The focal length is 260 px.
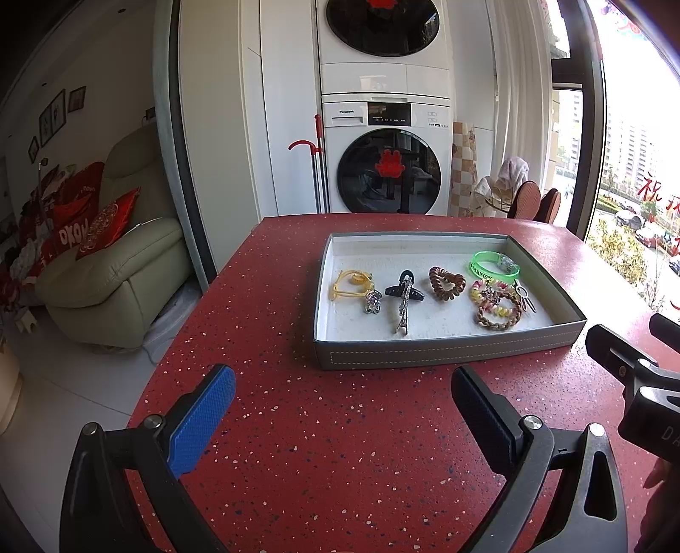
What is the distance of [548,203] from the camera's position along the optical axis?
0.738 metres

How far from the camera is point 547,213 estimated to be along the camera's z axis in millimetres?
748

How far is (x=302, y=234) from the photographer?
18.69 inches

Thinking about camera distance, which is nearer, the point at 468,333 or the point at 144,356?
the point at 468,333

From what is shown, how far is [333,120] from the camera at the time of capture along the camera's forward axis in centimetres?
98.4

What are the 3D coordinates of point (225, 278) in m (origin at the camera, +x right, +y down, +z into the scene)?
(-0.174, -0.018, 0.362)

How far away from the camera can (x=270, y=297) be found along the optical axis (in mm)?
320

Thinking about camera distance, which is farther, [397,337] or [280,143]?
[280,143]

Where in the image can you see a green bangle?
(495, 266)

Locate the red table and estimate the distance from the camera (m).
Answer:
[340,447], 0.166 m

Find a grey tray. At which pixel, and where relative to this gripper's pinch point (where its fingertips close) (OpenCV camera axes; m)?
[408, 355], offset (0.055, 0.019, 0.078)

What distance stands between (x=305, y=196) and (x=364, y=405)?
119.0 cm

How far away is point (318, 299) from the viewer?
0.815 feet

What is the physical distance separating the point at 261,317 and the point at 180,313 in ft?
3.655

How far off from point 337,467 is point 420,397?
88mm

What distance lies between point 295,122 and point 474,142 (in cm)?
90.7

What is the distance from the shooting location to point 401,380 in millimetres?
210

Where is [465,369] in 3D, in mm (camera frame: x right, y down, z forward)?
(52, 33, 99)

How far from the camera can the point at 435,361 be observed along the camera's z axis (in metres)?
0.215

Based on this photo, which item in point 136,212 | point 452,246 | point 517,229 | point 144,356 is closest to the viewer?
point 452,246
